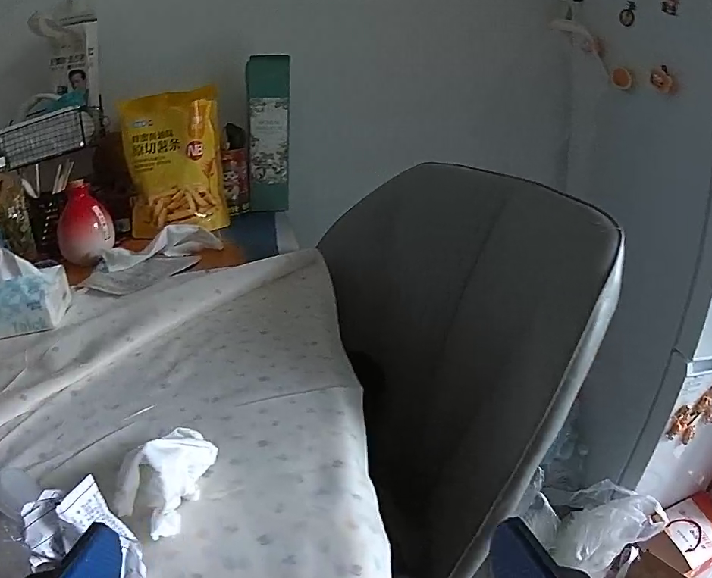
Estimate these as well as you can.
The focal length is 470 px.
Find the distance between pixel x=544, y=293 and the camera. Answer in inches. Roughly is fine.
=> 16 inches
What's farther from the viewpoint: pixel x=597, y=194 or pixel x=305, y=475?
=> pixel x=597, y=194
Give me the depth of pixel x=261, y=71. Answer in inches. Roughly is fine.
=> 36 inches
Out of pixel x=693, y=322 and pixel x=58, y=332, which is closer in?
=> pixel x=58, y=332
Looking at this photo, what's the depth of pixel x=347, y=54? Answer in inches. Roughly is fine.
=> 39 inches
